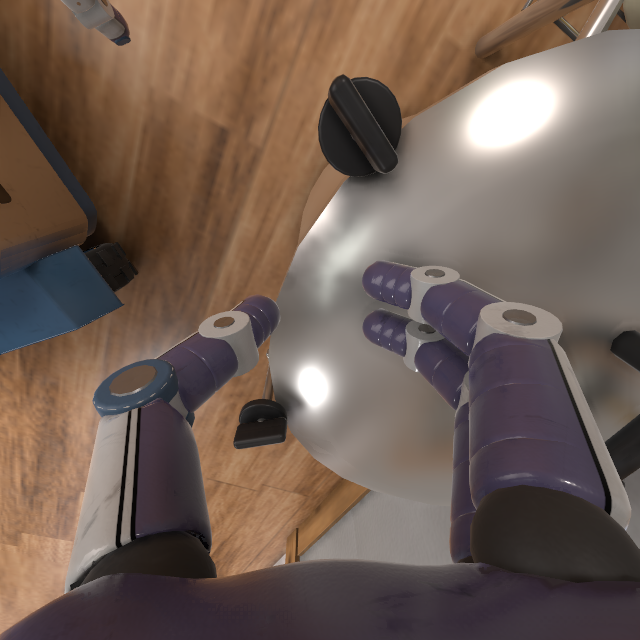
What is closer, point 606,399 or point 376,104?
point 376,104

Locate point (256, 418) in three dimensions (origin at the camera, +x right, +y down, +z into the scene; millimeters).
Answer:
(-54, 84, 248)

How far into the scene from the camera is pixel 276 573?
0.035m

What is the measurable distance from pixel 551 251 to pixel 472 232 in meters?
0.044

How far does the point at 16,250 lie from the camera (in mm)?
344

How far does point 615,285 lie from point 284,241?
1.584 feet

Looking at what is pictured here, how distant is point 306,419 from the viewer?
246 millimetres

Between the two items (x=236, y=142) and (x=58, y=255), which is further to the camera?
(x=236, y=142)

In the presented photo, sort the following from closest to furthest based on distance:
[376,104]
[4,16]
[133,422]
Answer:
[133,422], [376,104], [4,16]

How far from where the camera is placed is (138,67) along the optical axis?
0.427m

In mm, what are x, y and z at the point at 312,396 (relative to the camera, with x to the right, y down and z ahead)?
(-6, 59, 224)

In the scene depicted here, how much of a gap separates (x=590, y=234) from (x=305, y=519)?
1.270 meters

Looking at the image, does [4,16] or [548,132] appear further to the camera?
[4,16]

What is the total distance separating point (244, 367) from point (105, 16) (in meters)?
0.252

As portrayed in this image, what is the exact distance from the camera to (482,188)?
14.7 centimetres

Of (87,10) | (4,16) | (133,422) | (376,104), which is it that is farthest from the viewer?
(4,16)

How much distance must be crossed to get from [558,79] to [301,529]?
1346 mm

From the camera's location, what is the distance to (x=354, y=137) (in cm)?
13.7

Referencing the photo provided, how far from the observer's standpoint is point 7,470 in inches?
36.07

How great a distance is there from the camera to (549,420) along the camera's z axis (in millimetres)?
46

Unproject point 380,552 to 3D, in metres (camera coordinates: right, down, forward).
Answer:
(0.151, 0.580, 0.721)

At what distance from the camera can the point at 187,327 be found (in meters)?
0.658

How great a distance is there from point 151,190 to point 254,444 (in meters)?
0.497
